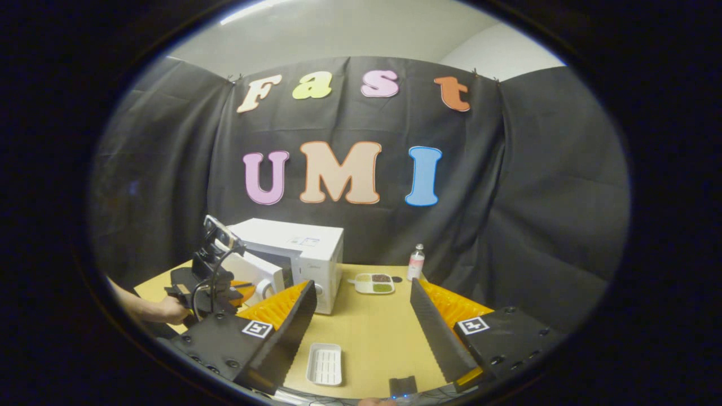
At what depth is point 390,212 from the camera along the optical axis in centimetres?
81.9

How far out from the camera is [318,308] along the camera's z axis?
0.458 m

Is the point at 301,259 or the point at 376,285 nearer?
the point at 301,259

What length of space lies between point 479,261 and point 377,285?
592 millimetres

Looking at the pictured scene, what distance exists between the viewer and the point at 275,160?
802 mm

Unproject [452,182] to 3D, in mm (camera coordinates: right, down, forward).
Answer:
(437, -132, 785)

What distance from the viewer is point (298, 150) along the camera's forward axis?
801 mm

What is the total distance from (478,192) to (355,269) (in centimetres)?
74.5

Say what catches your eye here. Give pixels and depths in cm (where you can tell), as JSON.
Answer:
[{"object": "divided plate", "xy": [374, 283], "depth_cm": 66.8}, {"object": "microwave", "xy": [307, 245], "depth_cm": 49.6}, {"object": "small bottle", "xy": [416, 263], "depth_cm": 68.3}, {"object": "white slotted tray", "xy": [325, 363]}]

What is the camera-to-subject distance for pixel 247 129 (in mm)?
792

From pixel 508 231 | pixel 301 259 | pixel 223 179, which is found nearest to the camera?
pixel 301 259

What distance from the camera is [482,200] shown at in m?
0.766

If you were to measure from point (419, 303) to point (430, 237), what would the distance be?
760 mm

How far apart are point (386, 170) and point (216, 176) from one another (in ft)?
3.303

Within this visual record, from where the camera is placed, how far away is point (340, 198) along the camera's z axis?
0.818 meters

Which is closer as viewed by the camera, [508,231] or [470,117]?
[508,231]

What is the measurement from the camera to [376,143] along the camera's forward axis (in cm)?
77.8

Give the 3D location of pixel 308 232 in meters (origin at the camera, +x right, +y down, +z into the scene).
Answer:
(-0.190, 0.101, 0.622)
